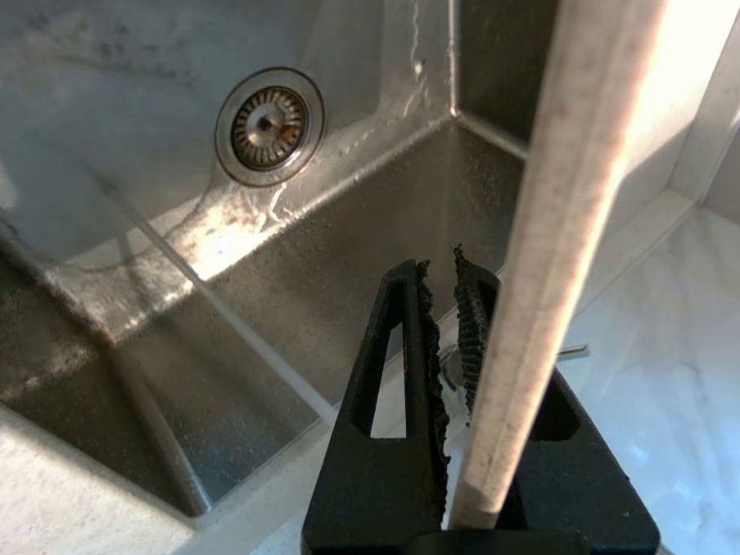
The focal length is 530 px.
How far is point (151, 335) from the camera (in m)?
0.513
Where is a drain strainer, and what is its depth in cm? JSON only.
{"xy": [272, 115], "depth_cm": 49.6}
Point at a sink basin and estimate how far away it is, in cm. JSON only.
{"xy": [47, 101], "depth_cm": 36.7}
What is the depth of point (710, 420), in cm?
51.7
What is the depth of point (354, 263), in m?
0.546
